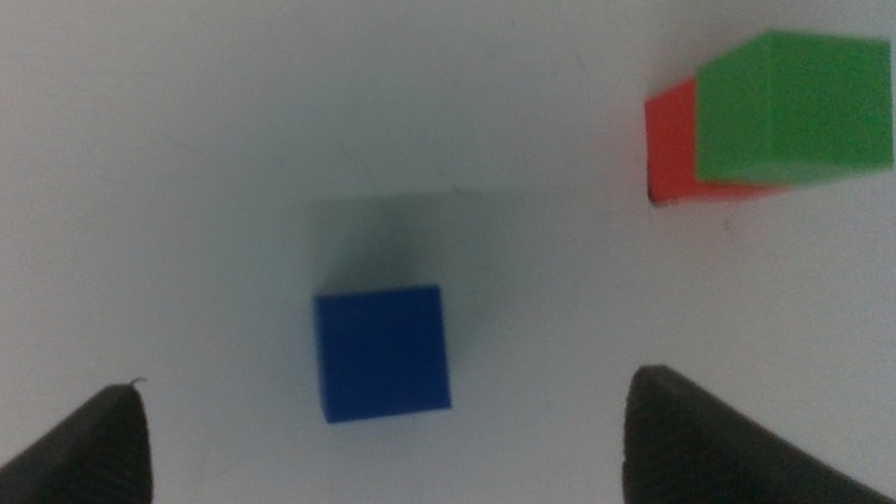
What does the blue cube @ (385, 350) measure across?
I'd put it at 4.8 cm.
